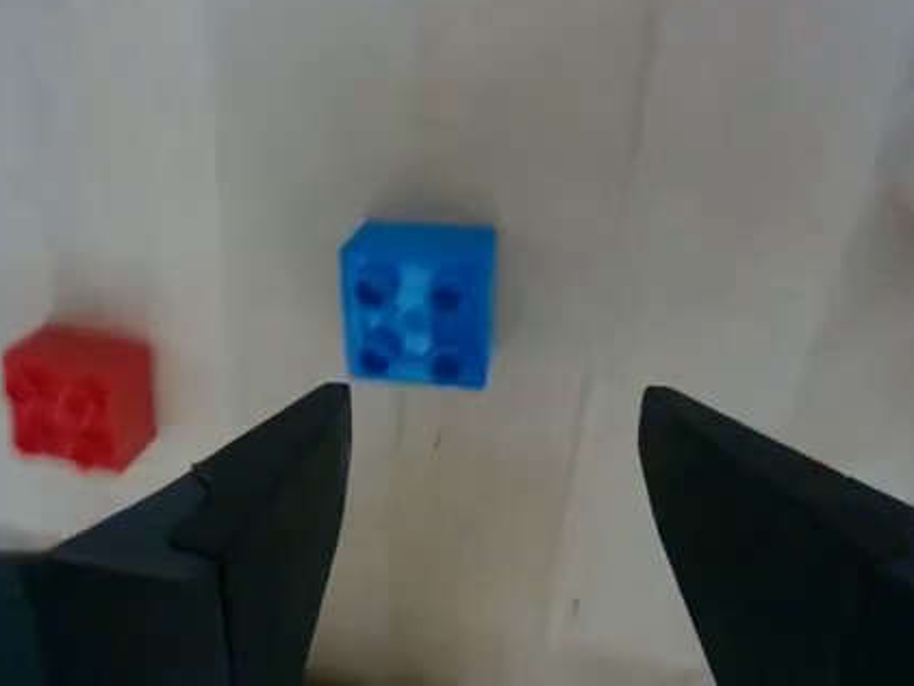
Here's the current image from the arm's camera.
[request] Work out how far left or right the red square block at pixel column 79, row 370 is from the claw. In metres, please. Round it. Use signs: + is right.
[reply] -0.10
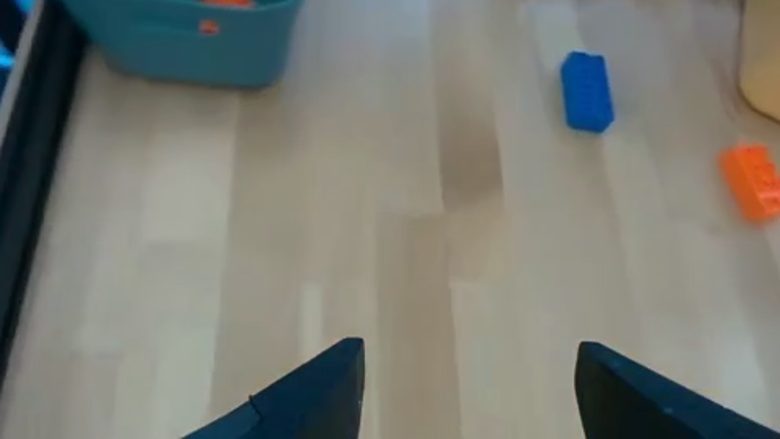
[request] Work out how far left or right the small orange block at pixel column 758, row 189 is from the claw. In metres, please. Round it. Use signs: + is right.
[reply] +0.26
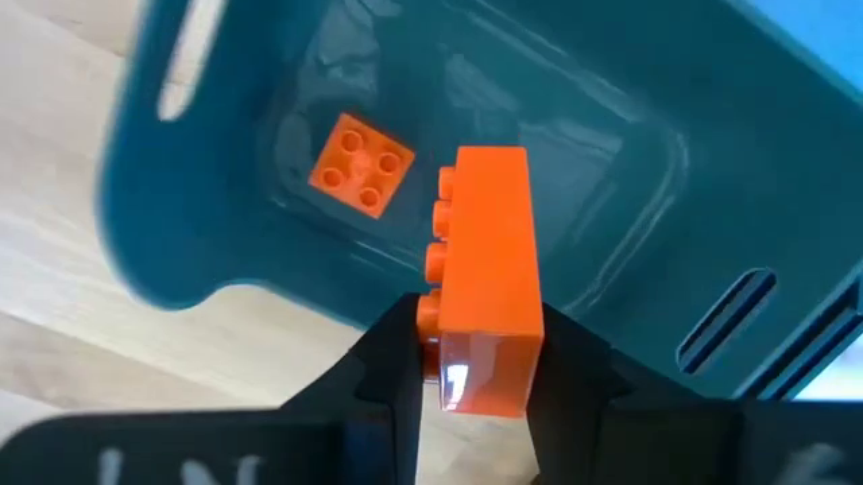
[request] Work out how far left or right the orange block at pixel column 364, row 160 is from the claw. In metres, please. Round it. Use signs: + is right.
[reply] -0.04
